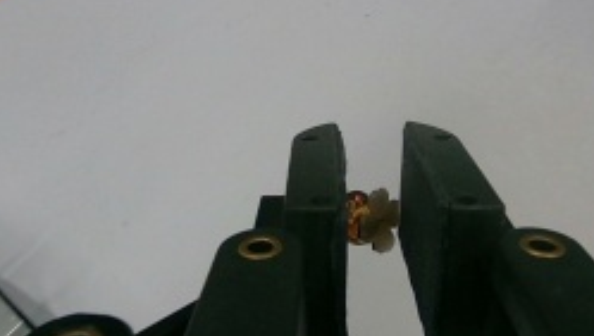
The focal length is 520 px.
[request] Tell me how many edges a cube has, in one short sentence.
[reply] A cube has twelve edges.
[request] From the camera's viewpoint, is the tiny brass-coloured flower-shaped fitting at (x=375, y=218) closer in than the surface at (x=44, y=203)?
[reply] yes
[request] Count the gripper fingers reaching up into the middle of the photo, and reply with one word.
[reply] Two
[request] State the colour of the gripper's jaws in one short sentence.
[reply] The gripper's jaws are black.
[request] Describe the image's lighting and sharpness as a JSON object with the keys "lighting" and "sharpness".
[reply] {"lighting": "dim", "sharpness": "slightly soft"}
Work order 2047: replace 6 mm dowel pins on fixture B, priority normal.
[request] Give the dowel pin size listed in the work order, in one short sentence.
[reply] The dowel pins listed are 6 mm.
